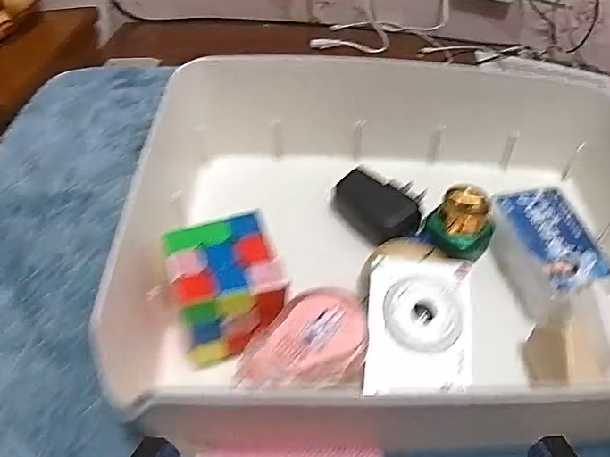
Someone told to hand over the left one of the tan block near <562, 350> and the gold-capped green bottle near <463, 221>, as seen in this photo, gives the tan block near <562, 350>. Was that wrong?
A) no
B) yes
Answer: B
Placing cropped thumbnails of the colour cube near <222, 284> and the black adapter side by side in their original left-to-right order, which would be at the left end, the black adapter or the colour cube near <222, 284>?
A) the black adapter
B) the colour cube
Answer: B
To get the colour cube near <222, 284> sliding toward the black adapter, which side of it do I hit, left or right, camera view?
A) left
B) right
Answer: A
